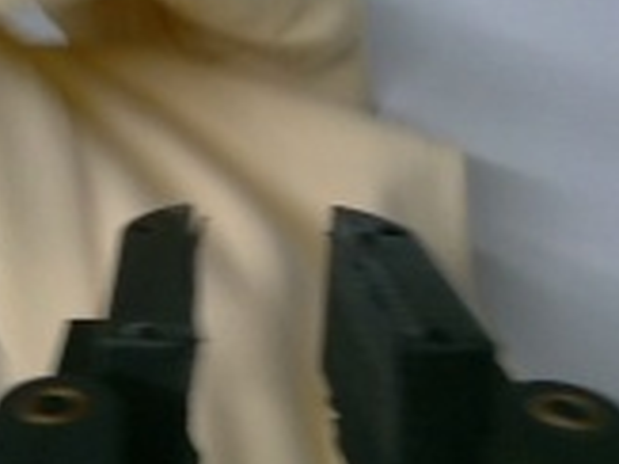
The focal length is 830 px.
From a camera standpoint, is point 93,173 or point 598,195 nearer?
point 93,173

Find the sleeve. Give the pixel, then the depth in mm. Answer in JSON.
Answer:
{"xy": [267, 443], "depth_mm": 165}

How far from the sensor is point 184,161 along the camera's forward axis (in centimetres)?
18.0

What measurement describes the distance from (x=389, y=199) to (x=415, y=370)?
0.124 metres

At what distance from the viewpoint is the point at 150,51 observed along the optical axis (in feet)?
0.635

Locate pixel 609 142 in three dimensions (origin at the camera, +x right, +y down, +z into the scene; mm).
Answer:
(69, -21, 208)

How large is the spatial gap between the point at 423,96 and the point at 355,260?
149 mm

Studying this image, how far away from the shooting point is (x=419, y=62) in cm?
23.9

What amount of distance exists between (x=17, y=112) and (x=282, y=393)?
8.0 cm

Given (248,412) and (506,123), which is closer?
(248,412)

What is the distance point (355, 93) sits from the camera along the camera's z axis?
9.05 inches

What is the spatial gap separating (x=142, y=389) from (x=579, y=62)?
18.0 centimetres

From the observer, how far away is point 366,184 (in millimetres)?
195

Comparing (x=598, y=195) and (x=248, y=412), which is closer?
(x=248, y=412)

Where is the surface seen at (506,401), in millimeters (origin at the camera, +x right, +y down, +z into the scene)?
(16, 14, 74)

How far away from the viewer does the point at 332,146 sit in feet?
0.645

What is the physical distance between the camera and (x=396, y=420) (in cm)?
7.4

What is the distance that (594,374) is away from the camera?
183 mm
